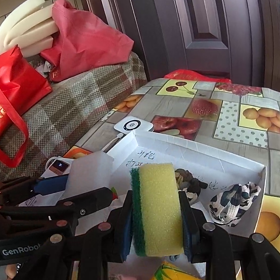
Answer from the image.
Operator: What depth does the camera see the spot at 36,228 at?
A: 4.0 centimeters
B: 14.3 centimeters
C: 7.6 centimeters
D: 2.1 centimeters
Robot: C
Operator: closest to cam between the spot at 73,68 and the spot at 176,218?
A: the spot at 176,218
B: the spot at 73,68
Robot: A
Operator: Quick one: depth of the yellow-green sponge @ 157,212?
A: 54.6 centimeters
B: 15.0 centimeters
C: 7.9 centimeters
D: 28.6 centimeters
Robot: C
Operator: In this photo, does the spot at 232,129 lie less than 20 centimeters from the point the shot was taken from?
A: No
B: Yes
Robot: A
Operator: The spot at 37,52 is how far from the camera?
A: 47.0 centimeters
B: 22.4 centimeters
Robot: A
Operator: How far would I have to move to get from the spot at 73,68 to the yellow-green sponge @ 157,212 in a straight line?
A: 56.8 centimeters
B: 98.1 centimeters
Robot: A
